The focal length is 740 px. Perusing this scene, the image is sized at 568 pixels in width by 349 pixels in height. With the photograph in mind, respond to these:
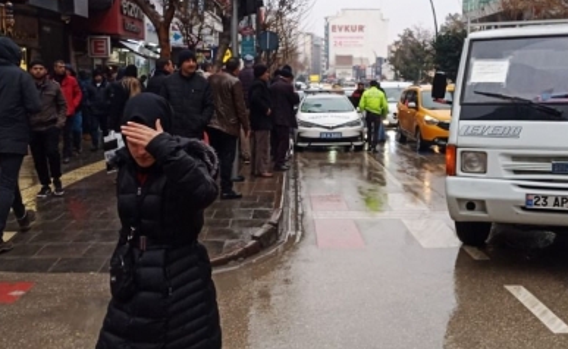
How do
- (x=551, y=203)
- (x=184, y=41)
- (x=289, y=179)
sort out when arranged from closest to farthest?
(x=551, y=203), (x=289, y=179), (x=184, y=41)

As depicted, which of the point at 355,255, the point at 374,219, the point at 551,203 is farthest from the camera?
the point at 374,219

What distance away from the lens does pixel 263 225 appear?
26.7 feet

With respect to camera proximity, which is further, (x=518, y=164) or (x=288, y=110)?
(x=288, y=110)

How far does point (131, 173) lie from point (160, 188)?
188mm

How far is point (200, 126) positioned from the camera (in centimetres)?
902

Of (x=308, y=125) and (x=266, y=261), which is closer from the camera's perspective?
(x=266, y=261)

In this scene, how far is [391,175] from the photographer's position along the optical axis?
44.3 ft

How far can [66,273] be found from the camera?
6.63 m

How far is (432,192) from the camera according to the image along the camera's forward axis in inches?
446

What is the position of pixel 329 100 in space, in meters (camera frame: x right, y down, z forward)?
(1.16, -1.88, 18.75)

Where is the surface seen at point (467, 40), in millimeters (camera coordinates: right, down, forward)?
(1812, -1326, 7222)

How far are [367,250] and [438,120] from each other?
1014cm

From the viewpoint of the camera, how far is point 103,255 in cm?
703

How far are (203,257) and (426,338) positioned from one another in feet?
7.43

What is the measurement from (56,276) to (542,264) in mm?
4377

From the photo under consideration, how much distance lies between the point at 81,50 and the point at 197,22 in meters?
5.79

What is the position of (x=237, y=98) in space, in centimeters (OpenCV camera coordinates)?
(-63, -102, 1004)

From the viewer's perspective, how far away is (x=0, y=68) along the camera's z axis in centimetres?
720

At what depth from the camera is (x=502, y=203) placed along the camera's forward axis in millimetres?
6396

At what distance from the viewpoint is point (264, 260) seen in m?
7.26

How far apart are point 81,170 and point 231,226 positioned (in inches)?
215
